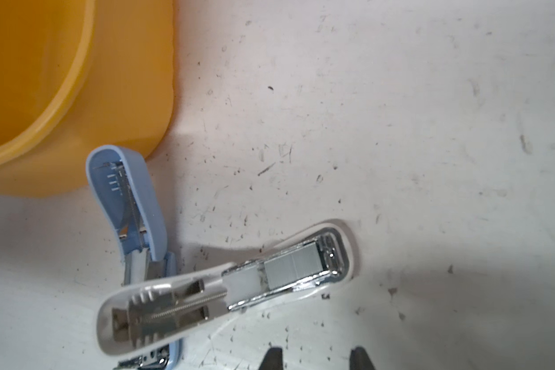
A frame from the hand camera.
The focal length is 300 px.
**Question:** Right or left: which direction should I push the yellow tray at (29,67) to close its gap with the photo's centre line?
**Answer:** right

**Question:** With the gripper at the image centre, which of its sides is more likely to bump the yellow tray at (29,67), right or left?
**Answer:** left

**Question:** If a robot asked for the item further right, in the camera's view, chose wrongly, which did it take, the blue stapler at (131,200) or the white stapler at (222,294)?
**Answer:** the blue stapler

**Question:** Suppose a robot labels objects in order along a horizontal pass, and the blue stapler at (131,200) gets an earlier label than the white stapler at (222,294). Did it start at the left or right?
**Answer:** left

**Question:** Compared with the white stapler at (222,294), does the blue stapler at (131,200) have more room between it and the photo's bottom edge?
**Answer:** yes

